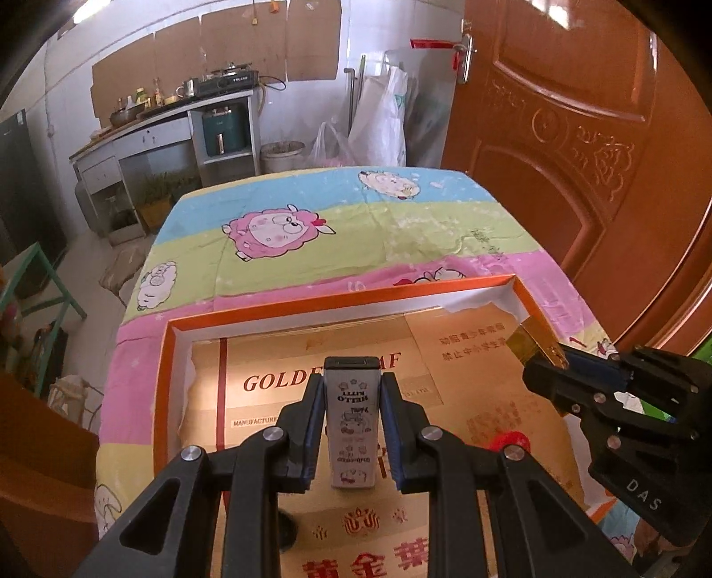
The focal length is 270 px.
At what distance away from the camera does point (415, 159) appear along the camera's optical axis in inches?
50.90

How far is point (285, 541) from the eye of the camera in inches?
4.11

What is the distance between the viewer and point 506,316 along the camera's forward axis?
221 millimetres

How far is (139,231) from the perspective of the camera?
1.309 meters

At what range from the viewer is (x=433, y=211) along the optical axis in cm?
34.4

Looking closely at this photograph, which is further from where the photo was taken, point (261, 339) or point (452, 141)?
point (452, 141)

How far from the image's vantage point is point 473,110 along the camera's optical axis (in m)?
0.618

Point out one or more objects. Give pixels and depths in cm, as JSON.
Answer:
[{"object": "shallow orange-rimmed cardboard tray", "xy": [337, 299], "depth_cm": 19.6}]

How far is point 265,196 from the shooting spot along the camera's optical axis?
352 millimetres

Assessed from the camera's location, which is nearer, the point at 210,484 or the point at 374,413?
the point at 210,484

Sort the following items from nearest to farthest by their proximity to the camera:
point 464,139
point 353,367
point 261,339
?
point 353,367, point 261,339, point 464,139

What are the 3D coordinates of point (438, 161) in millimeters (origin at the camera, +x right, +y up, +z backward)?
(440, 779, -1219)

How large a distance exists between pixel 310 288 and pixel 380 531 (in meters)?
0.199

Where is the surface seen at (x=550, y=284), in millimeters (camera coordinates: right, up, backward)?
(241, 32, -270)

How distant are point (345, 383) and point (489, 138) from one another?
2.719 ft

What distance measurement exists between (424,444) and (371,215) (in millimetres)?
294

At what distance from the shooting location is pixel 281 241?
0.935ft

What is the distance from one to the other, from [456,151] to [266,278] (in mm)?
852
